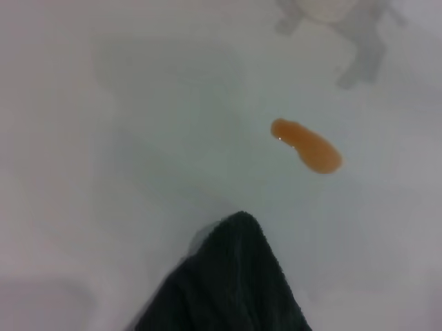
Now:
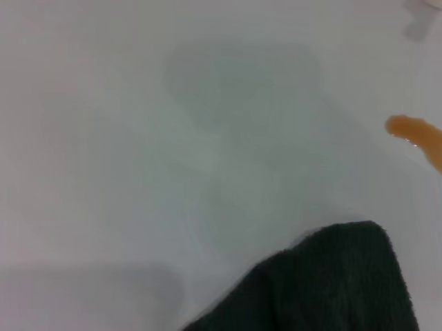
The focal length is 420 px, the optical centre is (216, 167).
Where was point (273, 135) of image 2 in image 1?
[165, 139]
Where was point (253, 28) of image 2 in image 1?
[148, 37]
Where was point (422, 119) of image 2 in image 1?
[298, 123]
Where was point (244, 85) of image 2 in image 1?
[138, 92]
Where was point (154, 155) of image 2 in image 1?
[46, 159]
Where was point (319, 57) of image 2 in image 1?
[210, 66]
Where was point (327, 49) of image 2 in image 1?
[218, 59]
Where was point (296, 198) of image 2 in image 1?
[184, 196]
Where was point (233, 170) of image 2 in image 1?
[125, 172]
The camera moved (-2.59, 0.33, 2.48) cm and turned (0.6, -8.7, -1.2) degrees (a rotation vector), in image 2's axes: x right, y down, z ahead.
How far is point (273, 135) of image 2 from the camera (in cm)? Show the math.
Match in image 1: (165, 139)
Lens distortion: small
Without the rotation = (165, 139) rotated by (-0.6, 8.7, 1.2) degrees = (230, 143)
Shift in x = 230 − 273 = -43 px
Pixels from centre = 230 − 216 = 14 px
Depth = (focal length × move right − pixels from centre × move ahead) / shift = (420 × (-2.59) − 14 × 2.48) / (-43) = (-1087.8 − 34.72) / (-43) = -1122.52 / (-43) = 26.1 cm
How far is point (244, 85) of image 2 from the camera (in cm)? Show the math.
Match in image 1: (138, 92)
Lens distortion: small
Without the rotation = (138, 92) rotated by (-0.6, 8.7, 1.2) degrees = (204, 97)
Shift in x = 204 − 244 = -40 px
Pixels from centre = 204 − 216 = -12 px
Depth = (focal length × move right − pixels from centre × move ahead) / shift = (420 × (-2.59) − (-12) × 2.48) / (-40) = (-1087.8 − (-29.76)) / (-40) = -1058.04 / (-40) = 26.5 cm
